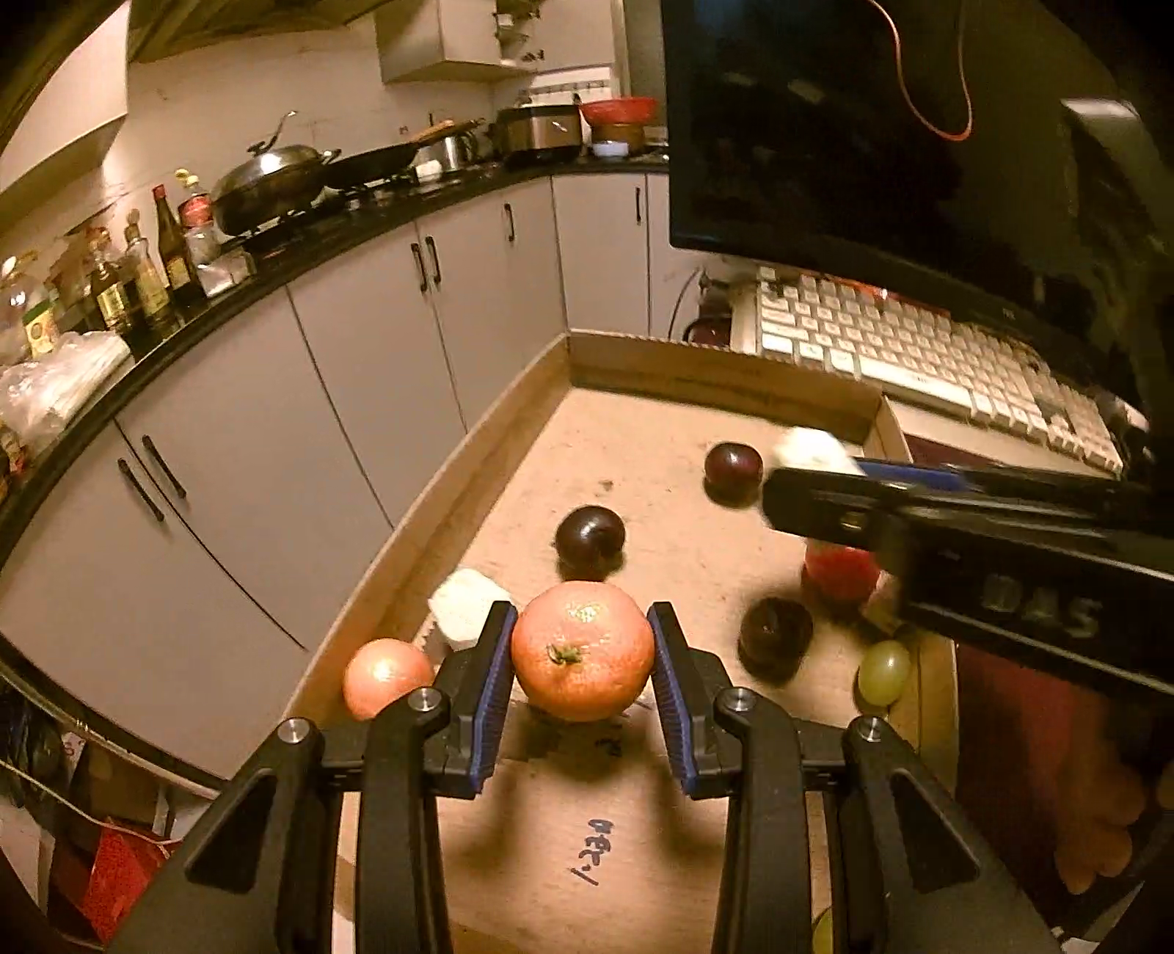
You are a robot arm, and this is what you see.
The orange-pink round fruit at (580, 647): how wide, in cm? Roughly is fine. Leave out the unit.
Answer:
3
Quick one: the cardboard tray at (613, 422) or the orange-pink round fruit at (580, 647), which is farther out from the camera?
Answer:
cardboard tray
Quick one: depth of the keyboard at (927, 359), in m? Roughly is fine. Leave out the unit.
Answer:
0.26
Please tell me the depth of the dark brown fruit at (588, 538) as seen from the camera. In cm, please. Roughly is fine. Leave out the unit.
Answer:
16
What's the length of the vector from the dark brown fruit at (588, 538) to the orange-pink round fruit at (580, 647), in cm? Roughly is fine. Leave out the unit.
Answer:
7
